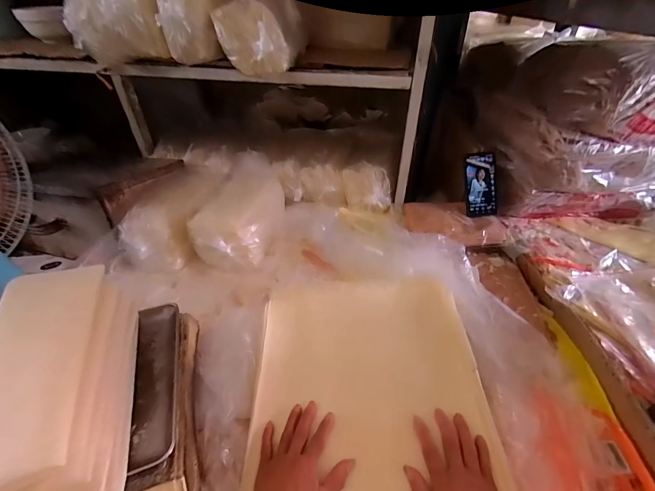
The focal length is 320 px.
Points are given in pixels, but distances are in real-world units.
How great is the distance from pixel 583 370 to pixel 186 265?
78.2cm

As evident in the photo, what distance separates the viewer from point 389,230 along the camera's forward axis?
76.2cm

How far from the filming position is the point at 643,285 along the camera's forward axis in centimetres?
60.1

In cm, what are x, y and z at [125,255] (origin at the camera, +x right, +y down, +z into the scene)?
(-43.7, 2.0, 70.5)

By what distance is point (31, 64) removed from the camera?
2.719 ft

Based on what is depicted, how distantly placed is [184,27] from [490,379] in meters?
0.828

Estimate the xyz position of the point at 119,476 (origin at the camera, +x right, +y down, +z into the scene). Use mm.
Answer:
(-205, 229, 323)

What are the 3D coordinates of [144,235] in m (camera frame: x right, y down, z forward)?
(-0.375, -0.021, 0.666)

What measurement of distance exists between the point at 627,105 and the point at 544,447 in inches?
24.63

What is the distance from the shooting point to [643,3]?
0.431m

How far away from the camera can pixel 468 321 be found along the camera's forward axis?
0.554 m

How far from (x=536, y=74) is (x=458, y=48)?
47.8cm

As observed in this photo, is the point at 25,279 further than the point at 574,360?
No

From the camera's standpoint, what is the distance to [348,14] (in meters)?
0.869

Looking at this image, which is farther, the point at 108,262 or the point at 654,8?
the point at 108,262

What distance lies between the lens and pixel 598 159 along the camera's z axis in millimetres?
654

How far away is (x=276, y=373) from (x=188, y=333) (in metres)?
0.153

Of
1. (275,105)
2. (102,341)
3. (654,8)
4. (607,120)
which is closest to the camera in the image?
(102,341)

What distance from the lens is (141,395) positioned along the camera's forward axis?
0.410m

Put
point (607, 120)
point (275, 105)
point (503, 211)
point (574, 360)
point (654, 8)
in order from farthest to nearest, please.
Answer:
point (275, 105)
point (503, 211)
point (607, 120)
point (574, 360)
point (654, 8)

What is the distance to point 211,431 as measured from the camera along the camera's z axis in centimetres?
45.6

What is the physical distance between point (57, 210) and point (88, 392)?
2.032ft
